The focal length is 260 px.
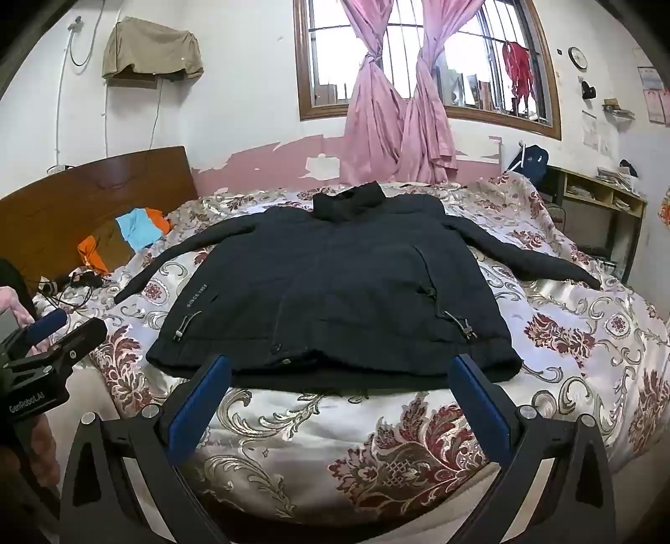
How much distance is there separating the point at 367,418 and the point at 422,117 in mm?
1533

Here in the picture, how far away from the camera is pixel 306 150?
4.840 ft

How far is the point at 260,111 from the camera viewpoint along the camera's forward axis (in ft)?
4.537

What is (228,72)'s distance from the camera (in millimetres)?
1248

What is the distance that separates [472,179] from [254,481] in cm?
171.2

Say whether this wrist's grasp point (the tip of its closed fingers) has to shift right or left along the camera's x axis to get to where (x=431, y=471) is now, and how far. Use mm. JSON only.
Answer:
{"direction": "right", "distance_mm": 86}

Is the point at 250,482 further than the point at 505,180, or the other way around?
the point at 505,180

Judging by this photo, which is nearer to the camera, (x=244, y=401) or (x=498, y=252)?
(x=244, y=401)

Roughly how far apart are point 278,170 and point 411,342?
62.69 inches

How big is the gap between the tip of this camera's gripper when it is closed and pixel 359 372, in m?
0.132

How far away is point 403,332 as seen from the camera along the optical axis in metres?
0.279

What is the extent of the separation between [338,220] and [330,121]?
39.73 inches

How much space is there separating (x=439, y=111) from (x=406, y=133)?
0.838ft

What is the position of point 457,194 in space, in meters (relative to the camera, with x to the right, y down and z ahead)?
(0.606, -0.444, 1.140)

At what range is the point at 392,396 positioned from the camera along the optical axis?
0.244m

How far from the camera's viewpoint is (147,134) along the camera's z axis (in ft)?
3.747

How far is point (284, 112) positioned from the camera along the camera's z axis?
1.373 metres

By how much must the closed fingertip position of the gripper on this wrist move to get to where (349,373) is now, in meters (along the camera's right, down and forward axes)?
(0.012, 0.053, 0.121)

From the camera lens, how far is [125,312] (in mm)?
380

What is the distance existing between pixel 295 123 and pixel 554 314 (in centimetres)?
163.0

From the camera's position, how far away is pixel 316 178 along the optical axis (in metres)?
1.551

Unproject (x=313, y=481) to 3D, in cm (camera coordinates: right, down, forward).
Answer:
(-2.3, 19.6, 20.3)

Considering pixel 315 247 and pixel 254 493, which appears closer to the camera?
pixel 254 493

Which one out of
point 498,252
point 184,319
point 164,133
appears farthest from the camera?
point 164,133

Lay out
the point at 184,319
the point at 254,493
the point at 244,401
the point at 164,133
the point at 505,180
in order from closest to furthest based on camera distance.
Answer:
the point at 254,493
the point at 244,401
the point at 184,319
the point at 505,180
the point at 164,133

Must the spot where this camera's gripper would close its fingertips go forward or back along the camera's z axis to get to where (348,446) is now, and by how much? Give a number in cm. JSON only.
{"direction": "forward", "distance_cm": 9.0}

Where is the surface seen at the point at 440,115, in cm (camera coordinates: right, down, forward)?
(59.8, -96.6, 117.6)
